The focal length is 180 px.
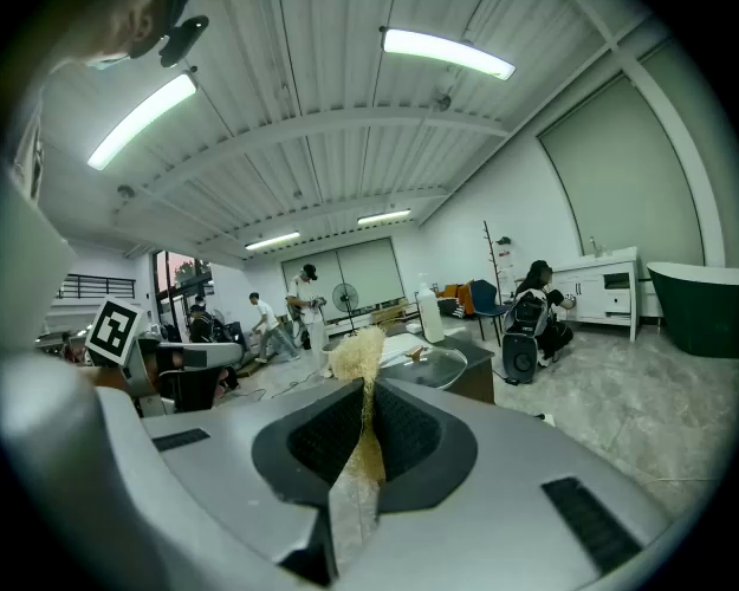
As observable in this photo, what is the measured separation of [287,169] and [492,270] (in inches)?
153.33

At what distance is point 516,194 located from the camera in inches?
84.66

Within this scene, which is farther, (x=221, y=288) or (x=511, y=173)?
(x=221, y=288)

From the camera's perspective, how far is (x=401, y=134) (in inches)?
71.87

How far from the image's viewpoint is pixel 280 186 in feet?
7.579

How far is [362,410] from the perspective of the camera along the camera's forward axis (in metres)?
0.099

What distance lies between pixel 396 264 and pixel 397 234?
2.906ft

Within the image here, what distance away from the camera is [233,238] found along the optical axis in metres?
3.100

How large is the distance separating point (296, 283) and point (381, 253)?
3.099 m

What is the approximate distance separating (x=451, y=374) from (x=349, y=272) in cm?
458.3

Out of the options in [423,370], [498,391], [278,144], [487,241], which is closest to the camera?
[423,370]

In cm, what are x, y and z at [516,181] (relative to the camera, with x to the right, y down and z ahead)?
(233.9, -181.1, 206.0)

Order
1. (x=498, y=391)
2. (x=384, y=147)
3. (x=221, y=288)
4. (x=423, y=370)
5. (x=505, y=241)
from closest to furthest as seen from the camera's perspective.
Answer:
(x=423, y=370)
(x=498, y=391)
(x=384, y=147)
(x=505, y=241)
(x=221, y=288)

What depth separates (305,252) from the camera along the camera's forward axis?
4.822m

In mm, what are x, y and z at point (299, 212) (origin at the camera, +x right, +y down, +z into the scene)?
(-1388, -1653, 3221)

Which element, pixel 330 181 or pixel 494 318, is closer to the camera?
pixel 494 318

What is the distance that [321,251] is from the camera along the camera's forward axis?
485.0 centimetres

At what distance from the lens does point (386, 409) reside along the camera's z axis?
0.092 metres

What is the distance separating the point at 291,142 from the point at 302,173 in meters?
0.615

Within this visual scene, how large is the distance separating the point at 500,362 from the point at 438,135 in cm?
302.6

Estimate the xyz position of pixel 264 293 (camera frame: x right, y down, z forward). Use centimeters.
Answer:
(-302.2, -4.2, 470.6)

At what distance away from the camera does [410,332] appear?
1.063m

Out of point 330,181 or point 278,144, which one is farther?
point 330,181
